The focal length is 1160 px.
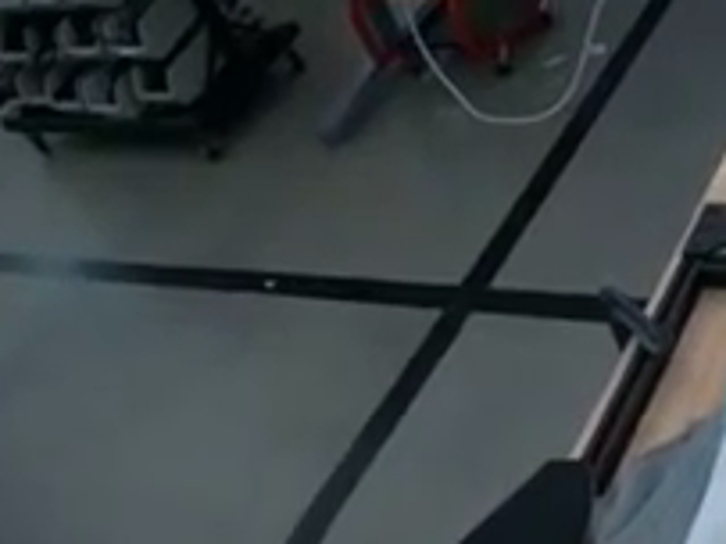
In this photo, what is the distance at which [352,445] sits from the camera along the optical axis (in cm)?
230.7

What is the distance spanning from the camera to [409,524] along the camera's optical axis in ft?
6.803

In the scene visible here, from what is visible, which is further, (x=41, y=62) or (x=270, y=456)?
(x=41, y=62)

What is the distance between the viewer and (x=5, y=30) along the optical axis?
3.762 m

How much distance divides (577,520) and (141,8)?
11.397 feet

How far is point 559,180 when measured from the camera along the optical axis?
8.863 feet

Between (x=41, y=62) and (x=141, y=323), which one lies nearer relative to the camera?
(x=141, y=323)

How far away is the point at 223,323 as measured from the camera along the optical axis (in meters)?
2.832

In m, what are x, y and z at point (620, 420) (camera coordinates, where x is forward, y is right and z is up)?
(0.805, 0.183, -0.106)

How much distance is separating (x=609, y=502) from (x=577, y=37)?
8.554ft

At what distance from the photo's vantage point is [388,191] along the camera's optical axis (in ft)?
9.833

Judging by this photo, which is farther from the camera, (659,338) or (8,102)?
(8,102)

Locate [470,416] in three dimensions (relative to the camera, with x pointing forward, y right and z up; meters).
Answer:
(2.221, 0.210, -0.278)

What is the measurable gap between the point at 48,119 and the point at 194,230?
0.873 metres

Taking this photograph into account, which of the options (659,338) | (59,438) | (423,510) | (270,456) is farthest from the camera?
(59,438)

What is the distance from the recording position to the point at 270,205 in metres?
3.176

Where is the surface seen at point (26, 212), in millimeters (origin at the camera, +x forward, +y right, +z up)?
(3742, -983, 172)

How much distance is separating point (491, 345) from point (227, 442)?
0.588 meters

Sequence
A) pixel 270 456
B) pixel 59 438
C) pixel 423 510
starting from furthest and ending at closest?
pixel 59 438 > pixel 270 456 > pixel 423 510

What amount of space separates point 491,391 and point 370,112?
4.346 feet

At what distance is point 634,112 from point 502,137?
0.356 meters

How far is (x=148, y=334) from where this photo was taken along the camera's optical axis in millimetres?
2923

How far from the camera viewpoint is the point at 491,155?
9.560 ft
